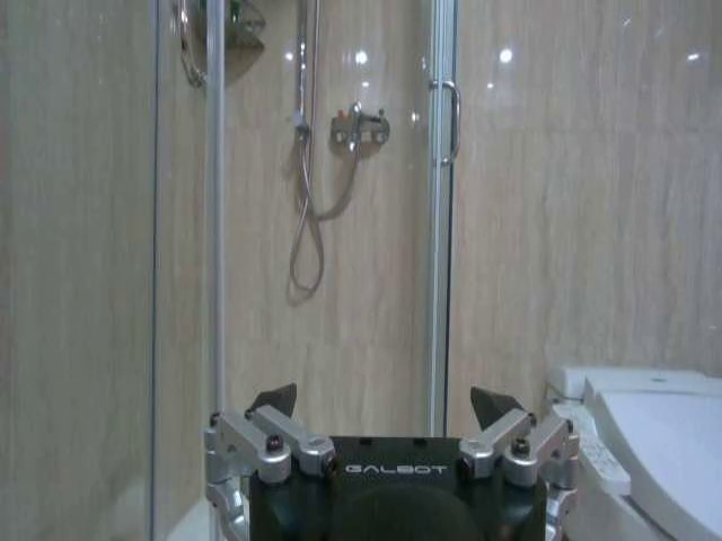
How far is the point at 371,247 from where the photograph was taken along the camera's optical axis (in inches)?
50.25

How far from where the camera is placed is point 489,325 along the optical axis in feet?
4.122

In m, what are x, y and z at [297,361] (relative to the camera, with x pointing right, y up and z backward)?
(-0.237, -0.235, -1.274)

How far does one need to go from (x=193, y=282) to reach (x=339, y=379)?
0.552m

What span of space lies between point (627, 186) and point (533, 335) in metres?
0.491

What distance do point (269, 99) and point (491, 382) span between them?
3.494 ft

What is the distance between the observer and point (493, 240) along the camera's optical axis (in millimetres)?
1262

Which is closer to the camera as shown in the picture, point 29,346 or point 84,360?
point 29,346

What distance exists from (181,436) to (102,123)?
0.797 metres

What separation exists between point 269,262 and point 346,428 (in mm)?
509

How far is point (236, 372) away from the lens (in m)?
1.280

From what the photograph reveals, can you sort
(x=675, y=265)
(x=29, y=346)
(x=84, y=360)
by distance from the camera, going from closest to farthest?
(x=29, y=346)
(x=84, y=360)
(x=675, y=265)

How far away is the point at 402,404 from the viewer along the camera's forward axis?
1.256 metres

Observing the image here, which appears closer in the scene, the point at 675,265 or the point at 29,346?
the point at 29,346

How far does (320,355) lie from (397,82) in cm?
75.9

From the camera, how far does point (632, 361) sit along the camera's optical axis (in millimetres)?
1232

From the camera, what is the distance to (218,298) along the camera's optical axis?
55.6cm

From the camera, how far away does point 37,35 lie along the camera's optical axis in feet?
1.905

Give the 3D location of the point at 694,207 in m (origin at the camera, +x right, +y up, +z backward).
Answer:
(1.093, 0.153, -1.227)

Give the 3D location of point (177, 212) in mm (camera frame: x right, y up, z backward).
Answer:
(-588, 135, -1150)

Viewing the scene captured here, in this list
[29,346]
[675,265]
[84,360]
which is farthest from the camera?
[675,265]

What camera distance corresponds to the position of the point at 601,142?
4.088 feet

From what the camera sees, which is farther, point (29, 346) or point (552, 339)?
point (552, 339)
